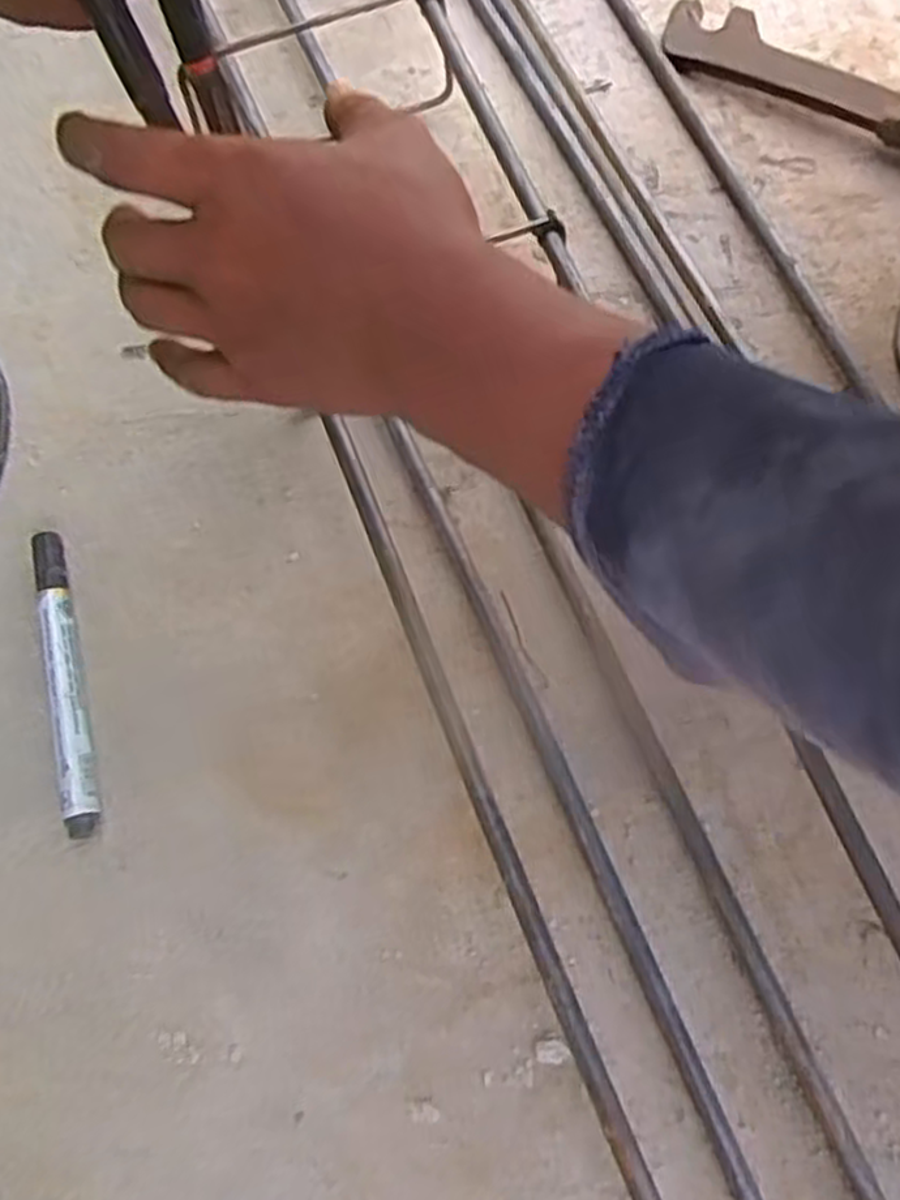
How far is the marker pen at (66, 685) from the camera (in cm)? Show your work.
Edge pixels: (47, 532), (84, 838)
Real span across the view: about 14.0 cm
Apparent span = sqrt((84 - 47)^2 + (838 - 532)^2) = 308 px
Focal length: about 950 px
Distance = focal length * real span / apparent span = 950 * 14.0 / 308 = 43.2 cm
